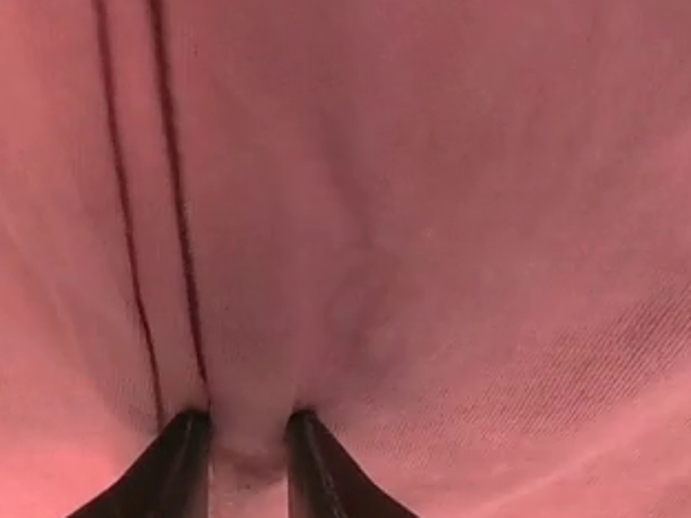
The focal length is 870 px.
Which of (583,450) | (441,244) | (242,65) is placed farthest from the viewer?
(583,450)

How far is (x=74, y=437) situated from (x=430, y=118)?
0.089 meters

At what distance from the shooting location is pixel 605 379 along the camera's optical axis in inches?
5.67

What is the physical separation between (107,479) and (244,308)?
0.193 feet

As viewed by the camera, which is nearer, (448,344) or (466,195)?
(466,195)

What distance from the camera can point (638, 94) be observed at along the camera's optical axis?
0.106 m

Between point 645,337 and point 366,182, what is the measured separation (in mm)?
54

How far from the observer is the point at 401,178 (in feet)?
0.368

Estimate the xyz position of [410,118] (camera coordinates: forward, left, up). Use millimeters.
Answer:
(105, -7, 16)

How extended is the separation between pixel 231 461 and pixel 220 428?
0.011 meters

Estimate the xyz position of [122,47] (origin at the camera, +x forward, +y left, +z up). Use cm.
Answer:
(9.5, 2.4, 2.3)

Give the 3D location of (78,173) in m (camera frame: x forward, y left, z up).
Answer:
(0.107, 0.033, 0.011)

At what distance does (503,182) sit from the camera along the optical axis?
11.4 centimetres

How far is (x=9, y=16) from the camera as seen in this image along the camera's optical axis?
0.298 feet

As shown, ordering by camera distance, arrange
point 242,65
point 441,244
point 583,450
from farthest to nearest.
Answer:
point 583,450
point 441,244
point 242,65

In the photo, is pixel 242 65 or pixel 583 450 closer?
pixel 242 65

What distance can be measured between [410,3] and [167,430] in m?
0.069

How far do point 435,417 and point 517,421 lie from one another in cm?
1.4

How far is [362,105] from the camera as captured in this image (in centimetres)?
10.3

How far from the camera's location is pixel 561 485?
17.0 cm

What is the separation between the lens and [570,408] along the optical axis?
0.149 metres

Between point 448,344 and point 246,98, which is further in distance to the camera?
point 448,344

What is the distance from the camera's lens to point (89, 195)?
110 mm
